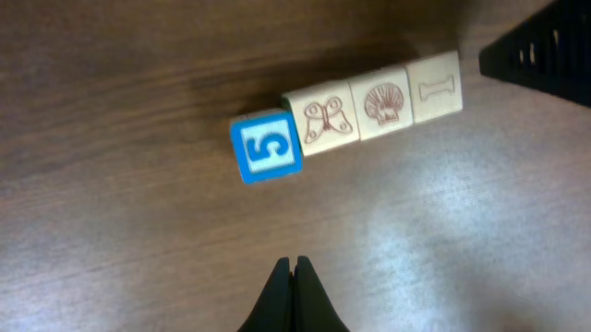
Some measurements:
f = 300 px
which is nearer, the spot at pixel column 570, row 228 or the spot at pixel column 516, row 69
the spot at pixel column 516, row 69
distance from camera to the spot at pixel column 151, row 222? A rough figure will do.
0.17 m
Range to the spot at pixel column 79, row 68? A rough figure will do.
0.15 m
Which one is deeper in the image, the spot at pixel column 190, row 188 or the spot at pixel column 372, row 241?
the spot at pixel column 372, row 241
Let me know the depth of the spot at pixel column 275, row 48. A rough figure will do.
0.16 m
